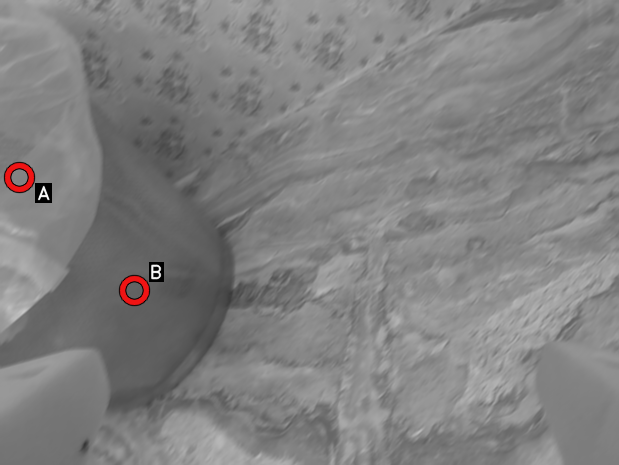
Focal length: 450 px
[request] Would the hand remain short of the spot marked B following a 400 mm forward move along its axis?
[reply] no
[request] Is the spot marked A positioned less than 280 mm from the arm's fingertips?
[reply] yes
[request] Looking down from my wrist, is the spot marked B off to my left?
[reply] yes
